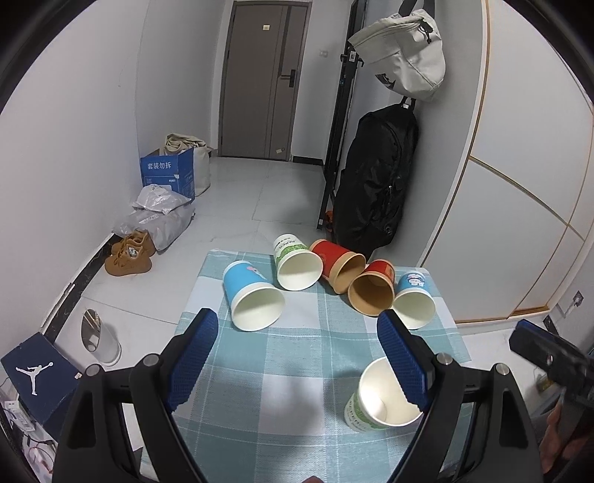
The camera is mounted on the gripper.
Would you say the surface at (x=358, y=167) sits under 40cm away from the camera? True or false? false
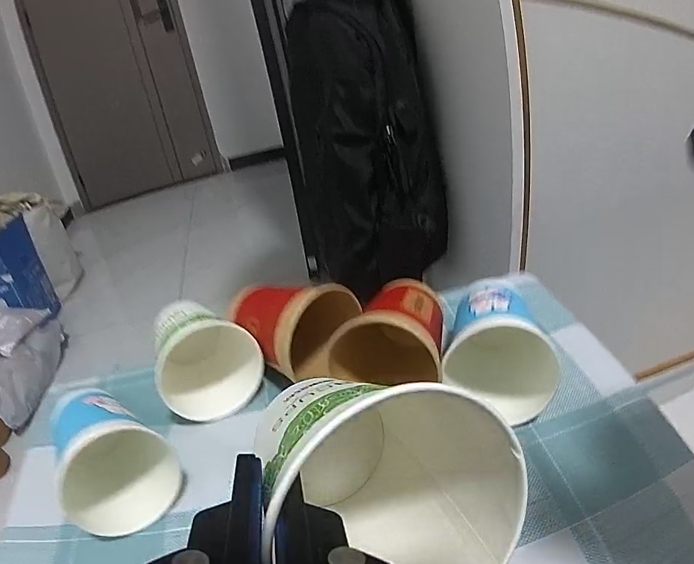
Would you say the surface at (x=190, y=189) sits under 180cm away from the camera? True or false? false
